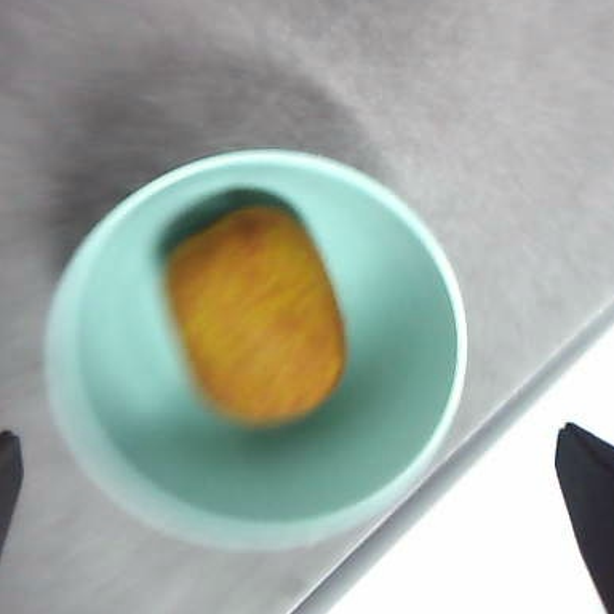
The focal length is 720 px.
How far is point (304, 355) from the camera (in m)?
0.231
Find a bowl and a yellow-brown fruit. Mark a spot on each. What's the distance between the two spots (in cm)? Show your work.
Bowl: pixel (410, 414), depth ~ 23.5 cm
Yellow-brown fruit: pixel (255, 314), depth ~ 22.5 cm
Difference in the image plane ~ 6.0 cm
Depth difference = 23.5 - 22.5 = 1.0 cm
Total distance = sqrt(difference in the image plane**2 + depth difference**2) = sqrt(6.0**2 + 1.0**2) = 6.1 cm
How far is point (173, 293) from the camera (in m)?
0.230
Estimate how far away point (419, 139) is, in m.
0.258
